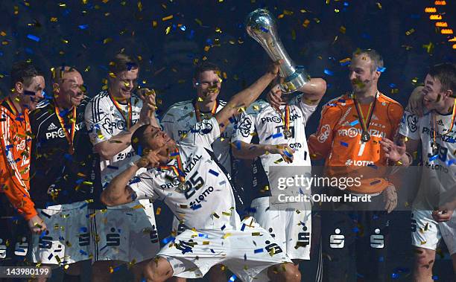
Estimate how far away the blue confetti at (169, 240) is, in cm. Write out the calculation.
Opposite edges: (162, 242), (174, 236)
Real size ≈ 10.3 cm
Size in pixels = √((174 - 162)² + (242 - 236)²) = 13 px
Focal length ≈ 2040 px
Distance from the camera = focal length × real size / size in pixels = 2040 × 10.3 / 13 = 1616.3 cm
